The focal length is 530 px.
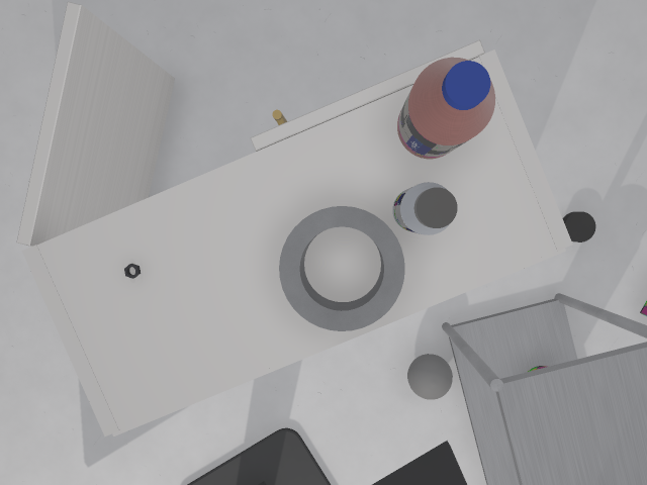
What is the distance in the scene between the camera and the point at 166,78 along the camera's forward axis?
2.529ft

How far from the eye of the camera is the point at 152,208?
0.532 meters

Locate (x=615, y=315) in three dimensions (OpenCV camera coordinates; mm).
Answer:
(345, 87, 617)

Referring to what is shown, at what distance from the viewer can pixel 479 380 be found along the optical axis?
2.596 ft

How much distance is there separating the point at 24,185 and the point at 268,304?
51.9 cm

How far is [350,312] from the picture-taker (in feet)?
1.571

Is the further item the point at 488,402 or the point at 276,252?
the point at 488,402

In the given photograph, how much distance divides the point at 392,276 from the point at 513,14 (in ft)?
1.715

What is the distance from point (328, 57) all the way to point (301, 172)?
13.47 inches

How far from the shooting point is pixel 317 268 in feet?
1.727

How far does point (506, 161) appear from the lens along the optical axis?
0.512 meters

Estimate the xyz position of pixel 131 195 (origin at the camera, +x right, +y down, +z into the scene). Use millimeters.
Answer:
(-268, -66, 753)

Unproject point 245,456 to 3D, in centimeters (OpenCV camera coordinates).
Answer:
(-12.0, 32.8, 82.0)

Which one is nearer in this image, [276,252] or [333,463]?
[276,252]

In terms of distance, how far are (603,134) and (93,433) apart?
90.2 centimetres

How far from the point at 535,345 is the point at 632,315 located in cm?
15.7

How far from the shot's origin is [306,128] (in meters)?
0.521

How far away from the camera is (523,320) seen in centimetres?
78.3

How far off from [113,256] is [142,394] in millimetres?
142

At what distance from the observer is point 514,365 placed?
78.7cm
